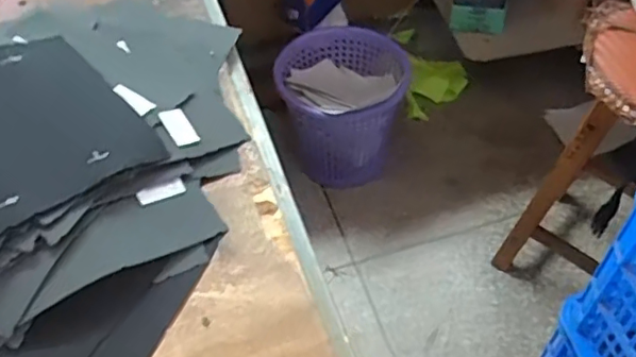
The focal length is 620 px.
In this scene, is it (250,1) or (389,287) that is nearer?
(389,287)

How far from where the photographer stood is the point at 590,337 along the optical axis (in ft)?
2.83

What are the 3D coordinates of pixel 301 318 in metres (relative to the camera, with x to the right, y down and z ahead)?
(-0.011, 0.094, 0.416)

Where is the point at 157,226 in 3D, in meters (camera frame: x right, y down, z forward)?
(-0.116, 0.035, 0.447)

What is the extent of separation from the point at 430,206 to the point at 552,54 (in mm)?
502

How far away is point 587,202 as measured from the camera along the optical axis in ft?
4.80

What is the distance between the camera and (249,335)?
409 millimetres

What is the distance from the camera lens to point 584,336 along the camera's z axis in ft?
2.88

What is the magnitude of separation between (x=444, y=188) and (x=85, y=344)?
1.20 meters

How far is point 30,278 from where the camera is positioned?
398mm

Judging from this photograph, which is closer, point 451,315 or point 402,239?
point 451,315

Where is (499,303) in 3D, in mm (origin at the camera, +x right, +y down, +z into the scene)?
(378, 260, 1289)

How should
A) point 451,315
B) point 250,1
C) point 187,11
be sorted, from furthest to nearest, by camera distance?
point 250,1, point 451,315, point 187,11

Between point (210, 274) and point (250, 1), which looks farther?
point (250, 1)

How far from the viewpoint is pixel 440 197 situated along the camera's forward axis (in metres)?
1.50

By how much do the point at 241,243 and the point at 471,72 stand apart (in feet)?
4.54

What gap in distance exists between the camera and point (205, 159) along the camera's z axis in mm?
496

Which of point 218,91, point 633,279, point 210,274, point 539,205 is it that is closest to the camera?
point 210,274

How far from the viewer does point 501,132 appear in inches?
64.17

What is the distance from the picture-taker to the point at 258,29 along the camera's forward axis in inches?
71.94

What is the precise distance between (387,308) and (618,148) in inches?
25.09

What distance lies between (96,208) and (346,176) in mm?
1080

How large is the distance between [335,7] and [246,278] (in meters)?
1.28
